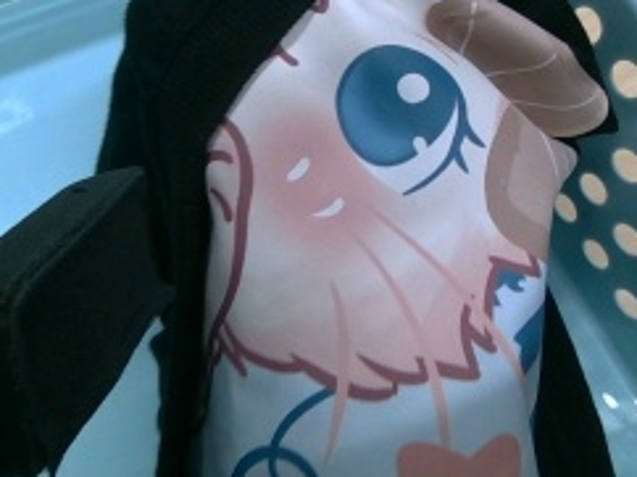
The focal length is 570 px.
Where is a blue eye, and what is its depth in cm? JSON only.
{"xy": [398, 96], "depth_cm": 9.6}
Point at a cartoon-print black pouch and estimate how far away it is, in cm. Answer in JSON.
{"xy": [356, 93], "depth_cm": 9.6}
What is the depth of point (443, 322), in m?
0.087
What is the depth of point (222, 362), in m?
0.093
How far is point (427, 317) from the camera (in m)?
0.087
